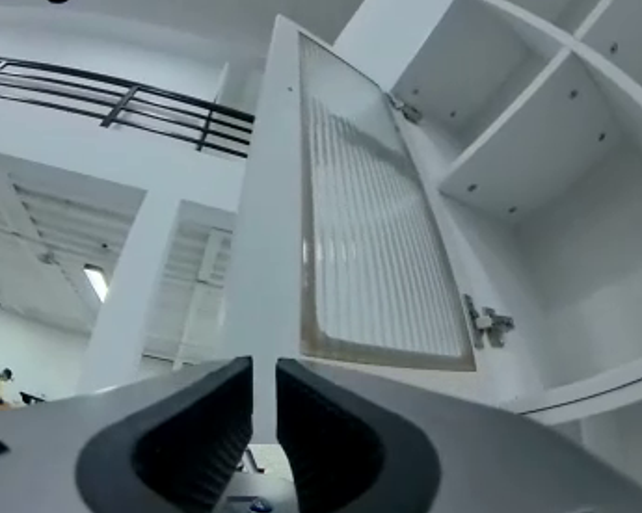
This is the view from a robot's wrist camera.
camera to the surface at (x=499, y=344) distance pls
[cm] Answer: 29.9
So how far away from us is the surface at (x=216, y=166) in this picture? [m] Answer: 1.758
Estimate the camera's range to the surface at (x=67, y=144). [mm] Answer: 1279
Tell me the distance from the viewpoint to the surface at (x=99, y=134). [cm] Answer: 143.6
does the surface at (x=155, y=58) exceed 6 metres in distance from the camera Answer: nope
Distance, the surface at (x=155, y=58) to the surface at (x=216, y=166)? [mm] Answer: 2594
